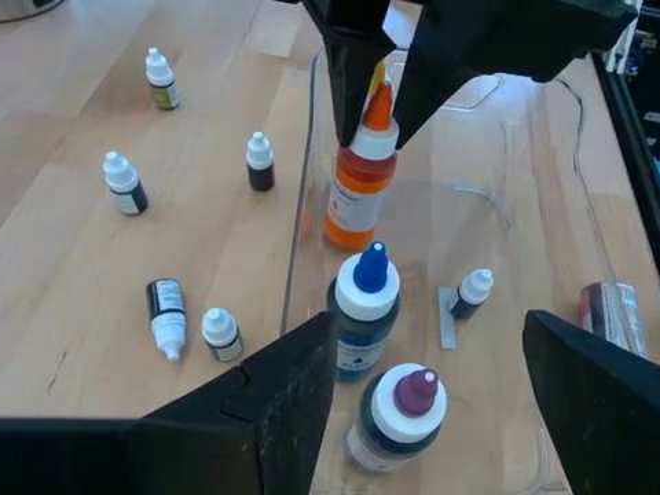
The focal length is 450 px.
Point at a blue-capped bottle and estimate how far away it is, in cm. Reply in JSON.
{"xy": [363, 289], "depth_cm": 18.8}
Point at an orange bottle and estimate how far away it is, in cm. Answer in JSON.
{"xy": [366, 160], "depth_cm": 24.4}
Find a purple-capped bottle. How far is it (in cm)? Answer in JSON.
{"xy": [393, 432], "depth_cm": 16.4}
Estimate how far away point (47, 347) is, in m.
0.250
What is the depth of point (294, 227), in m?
0.321
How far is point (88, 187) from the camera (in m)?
0.312
